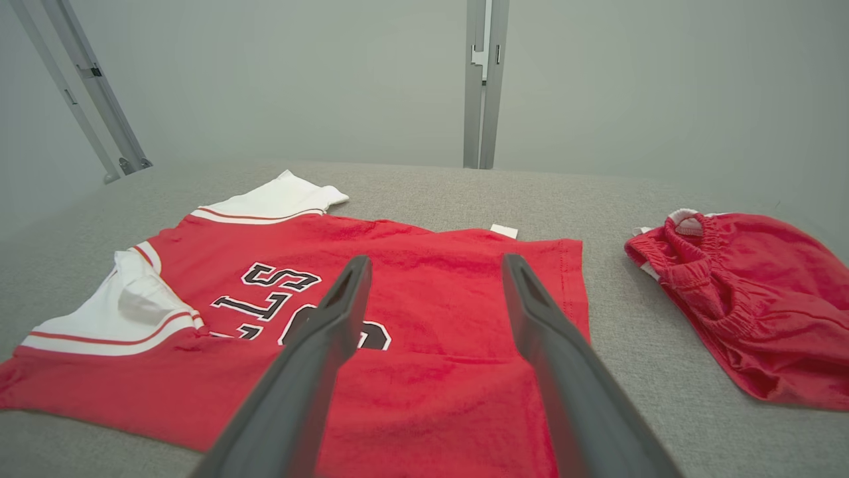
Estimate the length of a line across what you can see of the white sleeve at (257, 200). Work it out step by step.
Real size ≈ 16.6 cm
Opposite edges: (191, 213), (332, 186)
Size in the image = √((332 - 191)² + (213 - 186)²) = 144 px
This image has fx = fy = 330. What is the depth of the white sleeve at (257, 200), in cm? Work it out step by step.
Depth = focal length · real size / size in the image = 330 · 16.6 / 144 = 38.0 cm
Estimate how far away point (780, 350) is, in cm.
19.8
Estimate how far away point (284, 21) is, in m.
0.703
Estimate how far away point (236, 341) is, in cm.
23.5
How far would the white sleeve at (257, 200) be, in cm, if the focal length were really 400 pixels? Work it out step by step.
Depth = focal length · real size / size in the image = 400 · 16.6 / 144 = 46.1 cm
